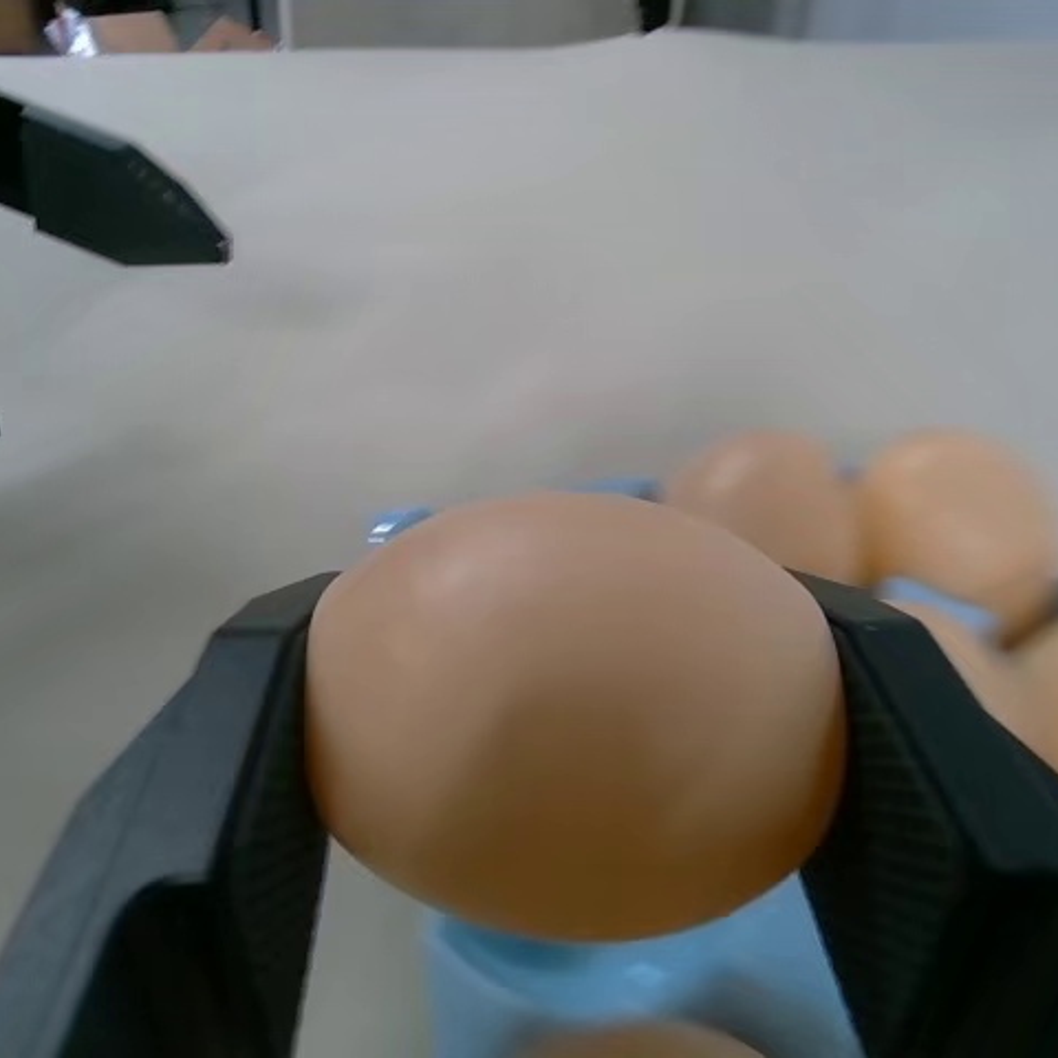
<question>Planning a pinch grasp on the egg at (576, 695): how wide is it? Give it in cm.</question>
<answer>4.4 centimetres</answer>
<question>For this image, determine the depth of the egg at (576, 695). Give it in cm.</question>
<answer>6.6 centimetres</answer>
